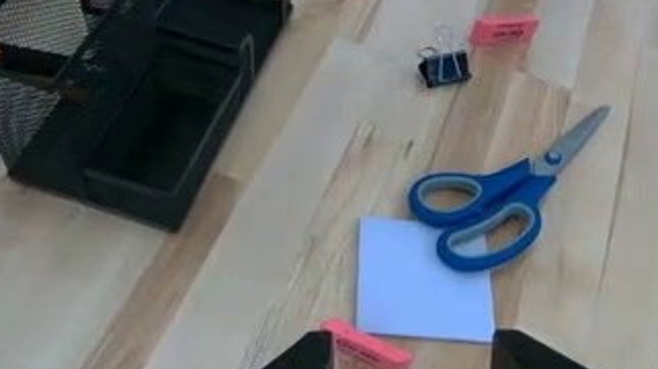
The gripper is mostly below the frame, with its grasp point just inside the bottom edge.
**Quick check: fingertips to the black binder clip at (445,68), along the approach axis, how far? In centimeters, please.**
About 38.5cm along the axis.

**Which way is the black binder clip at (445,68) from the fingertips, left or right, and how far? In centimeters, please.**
Probably 5.1cm to the right.

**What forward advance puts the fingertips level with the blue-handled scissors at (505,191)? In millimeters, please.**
302mm more.

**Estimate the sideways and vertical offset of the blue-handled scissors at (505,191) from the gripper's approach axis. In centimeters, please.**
It's 8.1cm to the right and 5.2cm down in the gripper's frame.

